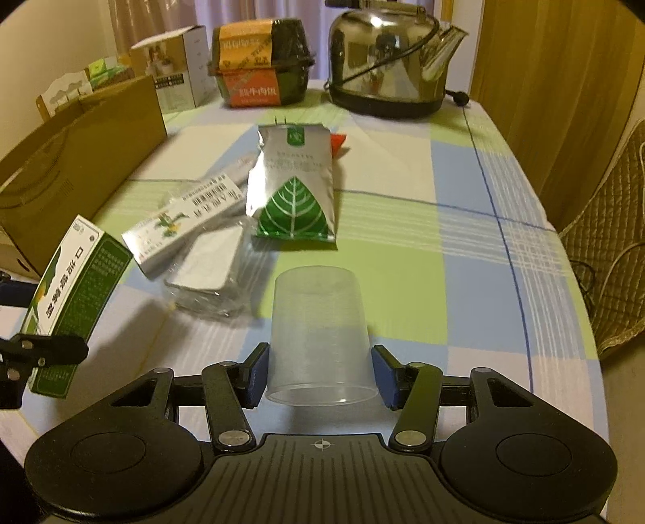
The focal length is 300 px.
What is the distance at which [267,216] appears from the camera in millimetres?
262

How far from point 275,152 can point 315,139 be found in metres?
0.05

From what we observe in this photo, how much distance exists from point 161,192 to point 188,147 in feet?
0.40

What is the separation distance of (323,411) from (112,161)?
1.369ft

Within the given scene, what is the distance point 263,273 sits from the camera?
25.1 centimetres

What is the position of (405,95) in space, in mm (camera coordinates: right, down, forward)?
(137, -300, 411)

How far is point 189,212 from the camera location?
0.26 metres

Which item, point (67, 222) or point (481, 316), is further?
point (67, 222)

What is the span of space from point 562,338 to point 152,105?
0.62m

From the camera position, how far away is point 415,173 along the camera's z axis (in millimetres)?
344

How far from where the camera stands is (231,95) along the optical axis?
0.47 m

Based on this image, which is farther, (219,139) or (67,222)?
(219,139)

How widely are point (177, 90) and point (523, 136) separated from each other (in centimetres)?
81.6

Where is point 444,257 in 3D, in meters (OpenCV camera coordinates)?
(0.112, -0.021, 0.259)

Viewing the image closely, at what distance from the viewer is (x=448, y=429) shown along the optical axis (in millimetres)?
161

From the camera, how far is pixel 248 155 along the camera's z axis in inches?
14.30

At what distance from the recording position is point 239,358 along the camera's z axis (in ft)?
0.67

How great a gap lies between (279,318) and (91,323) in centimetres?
12.3

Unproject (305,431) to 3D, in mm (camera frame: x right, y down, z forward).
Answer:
(-10, 94, 171)

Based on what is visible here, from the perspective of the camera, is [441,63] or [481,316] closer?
[481,316]

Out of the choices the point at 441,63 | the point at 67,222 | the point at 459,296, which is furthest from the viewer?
the point at 441,63

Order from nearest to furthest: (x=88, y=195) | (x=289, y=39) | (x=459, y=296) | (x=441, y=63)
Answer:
(x=459, y=296) → (x=88, y=195) → (x=441, y=63) → (x=289, y=39)

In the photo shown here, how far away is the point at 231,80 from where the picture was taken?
1.433 ft
